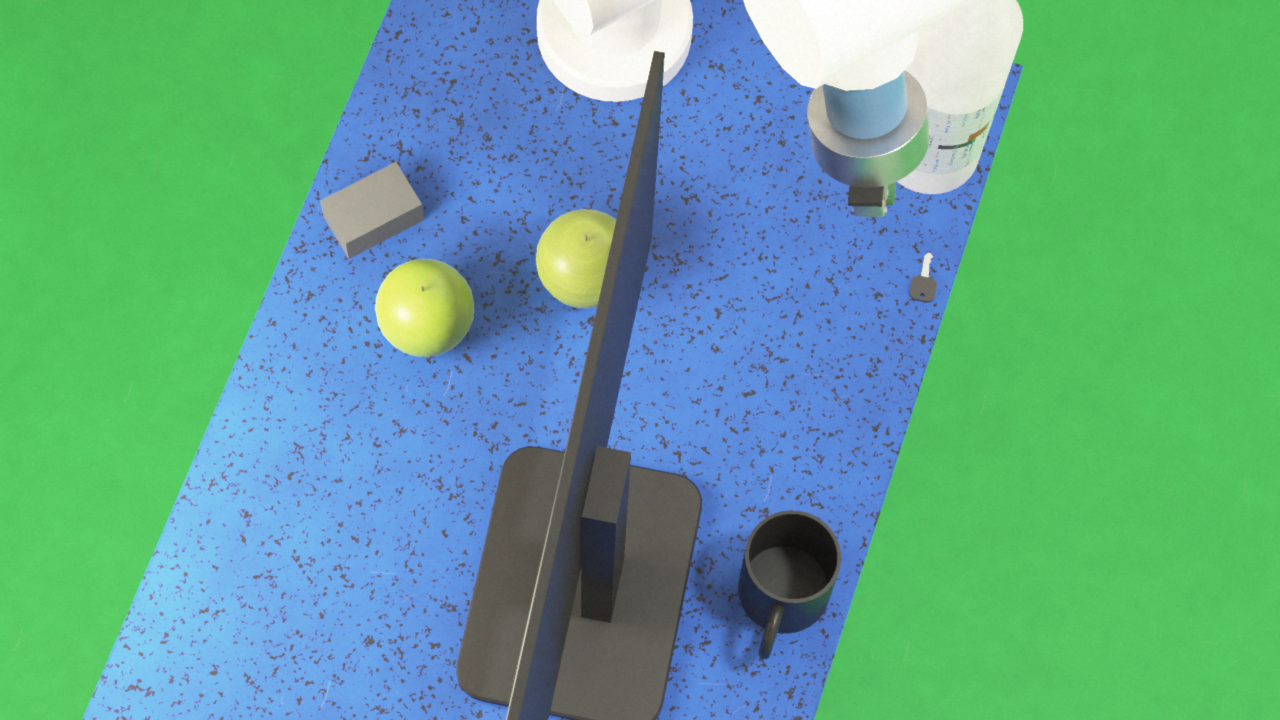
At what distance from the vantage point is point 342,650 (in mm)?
2056

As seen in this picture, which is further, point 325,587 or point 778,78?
point 778,78

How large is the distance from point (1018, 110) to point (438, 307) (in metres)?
1.09

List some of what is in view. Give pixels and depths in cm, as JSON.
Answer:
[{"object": "key", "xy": [923, 283], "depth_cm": 218.2}, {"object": "mug", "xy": [788, 574], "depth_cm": 208.4}]

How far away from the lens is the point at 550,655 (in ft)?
5.84

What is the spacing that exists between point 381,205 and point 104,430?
0.76m

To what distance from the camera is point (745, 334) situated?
216.4cm

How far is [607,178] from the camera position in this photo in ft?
7.26

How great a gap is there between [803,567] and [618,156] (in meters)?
0.41

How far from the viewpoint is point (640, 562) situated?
207.8 centimetres

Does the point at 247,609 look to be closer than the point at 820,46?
No

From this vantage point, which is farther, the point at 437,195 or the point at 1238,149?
the point at 1238,149

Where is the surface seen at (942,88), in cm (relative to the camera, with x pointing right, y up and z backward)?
(24.3, 21.8, -203.7)

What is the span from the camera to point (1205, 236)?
9.543 feet

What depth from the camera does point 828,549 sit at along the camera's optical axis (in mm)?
2034

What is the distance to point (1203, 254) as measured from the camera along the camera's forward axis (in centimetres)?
290.0

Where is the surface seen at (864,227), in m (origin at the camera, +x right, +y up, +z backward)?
(0.195, 0.115, -2.203)

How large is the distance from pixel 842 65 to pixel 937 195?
23.61 inches
